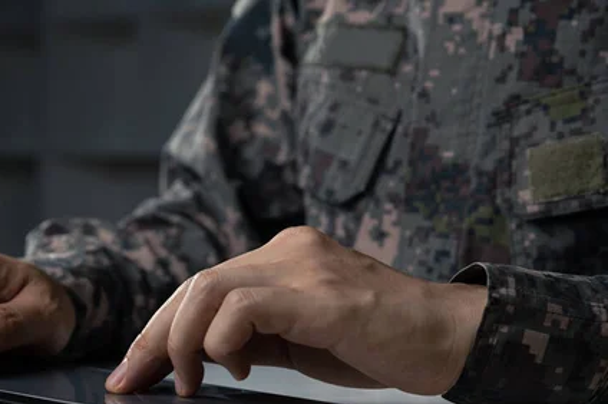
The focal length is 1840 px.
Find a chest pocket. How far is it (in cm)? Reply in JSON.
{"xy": [346, 108], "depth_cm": 126.4}
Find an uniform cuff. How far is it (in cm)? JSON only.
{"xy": [521, 348], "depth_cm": 87.0}
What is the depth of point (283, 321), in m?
0.830
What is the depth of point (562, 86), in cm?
112.8
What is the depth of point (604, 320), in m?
0.893
